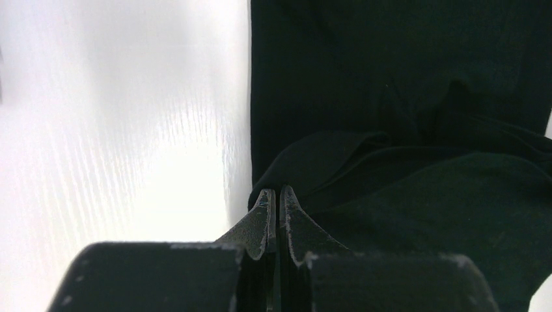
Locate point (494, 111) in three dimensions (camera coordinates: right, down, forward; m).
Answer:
(0.165, -0.037, 0.215)

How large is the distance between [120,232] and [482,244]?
287 mm

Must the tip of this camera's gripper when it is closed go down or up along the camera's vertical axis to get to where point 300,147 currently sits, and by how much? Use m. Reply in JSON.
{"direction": "up", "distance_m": 0.026}

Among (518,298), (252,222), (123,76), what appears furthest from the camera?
(518,298)

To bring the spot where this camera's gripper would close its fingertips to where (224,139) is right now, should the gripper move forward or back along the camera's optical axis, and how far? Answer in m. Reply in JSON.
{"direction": "forward", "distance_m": 0.058}

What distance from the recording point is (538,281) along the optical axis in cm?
24.2

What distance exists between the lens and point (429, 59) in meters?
0.204

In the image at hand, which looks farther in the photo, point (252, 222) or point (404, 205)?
point (404, 205)

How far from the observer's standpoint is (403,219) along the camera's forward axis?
0.212 m

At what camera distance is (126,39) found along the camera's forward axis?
18.7 cm

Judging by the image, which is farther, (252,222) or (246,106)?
(246,106)

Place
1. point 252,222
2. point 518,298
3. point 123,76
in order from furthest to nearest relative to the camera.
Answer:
1. point 518,298
2. point 123,76
3. point 252,222

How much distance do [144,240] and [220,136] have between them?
10.1cm

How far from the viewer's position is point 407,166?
207 mm

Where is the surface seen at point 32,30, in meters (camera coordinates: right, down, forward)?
(-0.161, -0.083, 0.180)

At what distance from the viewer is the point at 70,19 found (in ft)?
0.595

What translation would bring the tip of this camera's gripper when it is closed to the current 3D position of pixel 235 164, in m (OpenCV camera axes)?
(-0.033, -0.013, 0.062)

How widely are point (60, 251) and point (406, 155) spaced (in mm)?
270

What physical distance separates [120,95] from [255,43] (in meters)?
0.101

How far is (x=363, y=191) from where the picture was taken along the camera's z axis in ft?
0.671

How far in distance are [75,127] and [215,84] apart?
0.103 meters

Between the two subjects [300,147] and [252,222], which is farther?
[300,147]

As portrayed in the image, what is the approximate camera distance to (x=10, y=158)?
0.639ft

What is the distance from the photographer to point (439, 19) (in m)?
0.197

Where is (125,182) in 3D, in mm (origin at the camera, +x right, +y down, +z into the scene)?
(-115, 17, 206)

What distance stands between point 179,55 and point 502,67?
9.32 inches

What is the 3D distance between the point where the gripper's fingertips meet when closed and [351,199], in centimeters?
7.6
